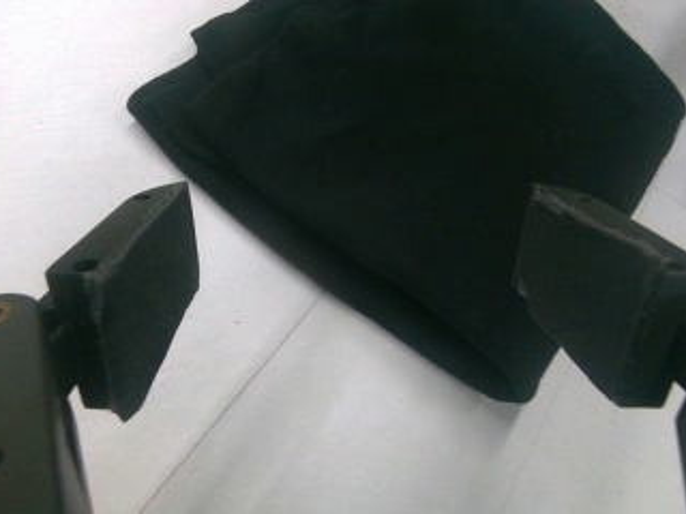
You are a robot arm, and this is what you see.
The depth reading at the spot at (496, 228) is 174mm.
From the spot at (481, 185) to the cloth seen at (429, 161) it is 22mm.
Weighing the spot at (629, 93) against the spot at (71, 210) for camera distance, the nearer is the spot at (71, 210).
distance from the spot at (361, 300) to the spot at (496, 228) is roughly 57mm
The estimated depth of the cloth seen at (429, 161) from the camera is 184mm.
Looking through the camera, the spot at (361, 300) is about 171mm away.
